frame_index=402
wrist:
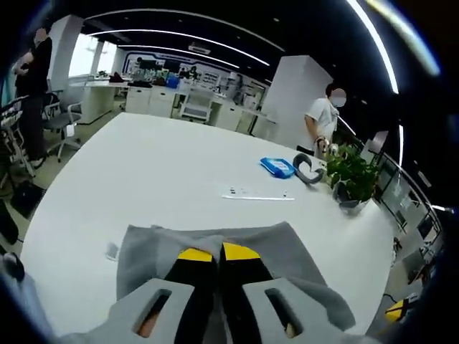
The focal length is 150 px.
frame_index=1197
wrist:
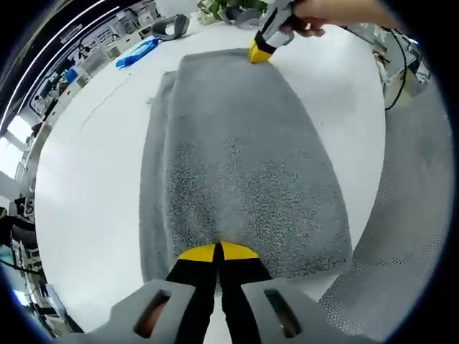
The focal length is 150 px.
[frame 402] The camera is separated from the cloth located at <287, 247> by 29.0 centimetres.
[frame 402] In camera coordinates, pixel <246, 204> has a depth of 38.8 centimetres.
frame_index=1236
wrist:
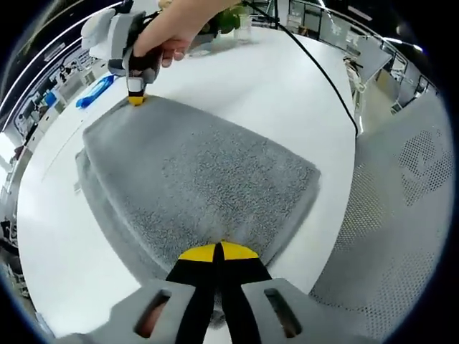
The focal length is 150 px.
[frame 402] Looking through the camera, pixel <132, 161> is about 37.4 centimetres away.
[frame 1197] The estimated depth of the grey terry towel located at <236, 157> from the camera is 13.3 centimetres.
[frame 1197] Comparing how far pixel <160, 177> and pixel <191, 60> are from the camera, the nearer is pixel <160, 177>.
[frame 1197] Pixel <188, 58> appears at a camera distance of 23.0 centimetres.
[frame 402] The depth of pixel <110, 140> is 41.8 centimetres.
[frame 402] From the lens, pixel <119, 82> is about 210.5 centimetres away.
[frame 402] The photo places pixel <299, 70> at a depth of 253.6 centimetres.
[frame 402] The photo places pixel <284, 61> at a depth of 303.7 centimetres.
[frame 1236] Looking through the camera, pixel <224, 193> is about 12.4 centimetres away.
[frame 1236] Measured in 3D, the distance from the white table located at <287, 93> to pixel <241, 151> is 17.8 centimetres.
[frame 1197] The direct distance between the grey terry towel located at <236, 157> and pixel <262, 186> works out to 3.4 centimetres.
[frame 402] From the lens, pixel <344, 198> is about 62.0 centimetres away.
